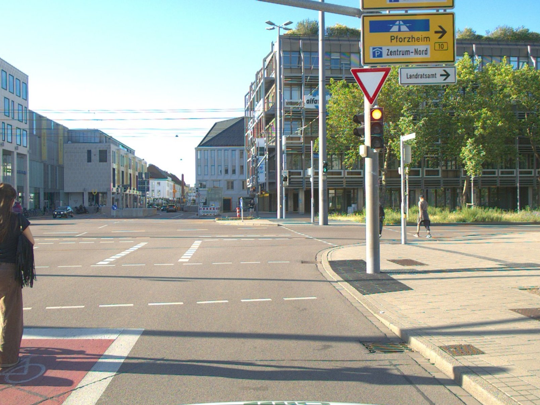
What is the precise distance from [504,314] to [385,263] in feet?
19.7

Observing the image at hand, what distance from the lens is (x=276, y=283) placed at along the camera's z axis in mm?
9968

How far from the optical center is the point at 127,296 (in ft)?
28.2

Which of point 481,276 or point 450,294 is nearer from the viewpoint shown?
point 450,294

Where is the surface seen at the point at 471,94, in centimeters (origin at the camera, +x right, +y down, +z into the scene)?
(2209, -1126, 6005)

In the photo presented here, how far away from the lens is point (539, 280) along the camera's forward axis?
31.3 ft

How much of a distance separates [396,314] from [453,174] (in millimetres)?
66502

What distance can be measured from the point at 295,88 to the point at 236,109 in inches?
1362

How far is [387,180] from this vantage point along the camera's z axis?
67.9 m

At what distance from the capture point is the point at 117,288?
365 inches

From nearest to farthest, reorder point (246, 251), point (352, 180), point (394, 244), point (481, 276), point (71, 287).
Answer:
1. point (71, 287)
2. point (481, 276)
3. point (246, 251)
4. point (394, 244)
5. point (352, 180)

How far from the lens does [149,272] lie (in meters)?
11.2

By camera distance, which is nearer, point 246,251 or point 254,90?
point 246,251

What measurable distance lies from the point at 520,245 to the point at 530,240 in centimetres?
233

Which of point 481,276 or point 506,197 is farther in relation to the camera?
point 506,197

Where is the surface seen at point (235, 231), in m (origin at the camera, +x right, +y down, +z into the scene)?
(-1.58, 1.26, 24.93)

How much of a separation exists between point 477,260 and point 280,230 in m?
12.9

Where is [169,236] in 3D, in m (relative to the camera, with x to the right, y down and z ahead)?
(-4.07, 1.32, 22.00)

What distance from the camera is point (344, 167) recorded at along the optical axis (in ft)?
219

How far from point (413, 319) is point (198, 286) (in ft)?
13.3

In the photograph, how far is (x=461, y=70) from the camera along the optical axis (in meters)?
11.1

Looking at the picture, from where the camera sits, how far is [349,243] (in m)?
19.1

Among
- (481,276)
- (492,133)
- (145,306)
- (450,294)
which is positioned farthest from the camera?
(492,133)
